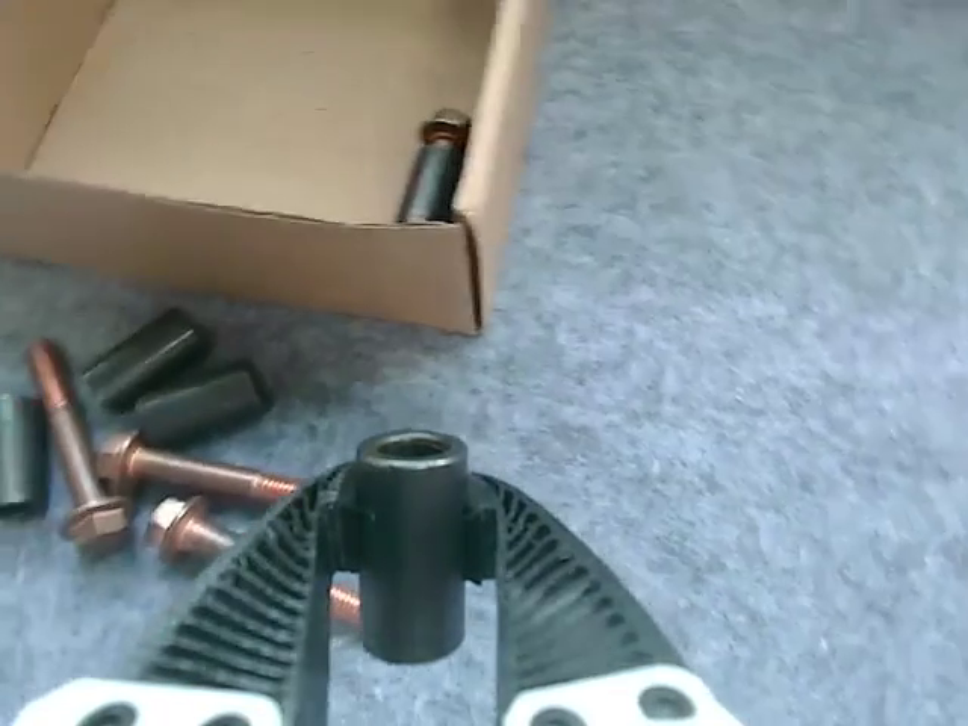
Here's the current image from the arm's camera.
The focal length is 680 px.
| line length the sleeves at (206, 407) to the black sleeve at (410, 545) | 120 mm |
| the black sleeve at (410, 545) grasp width | 21 mm |
| the sleeves at (206, 407) distance from lens | 206 mm |
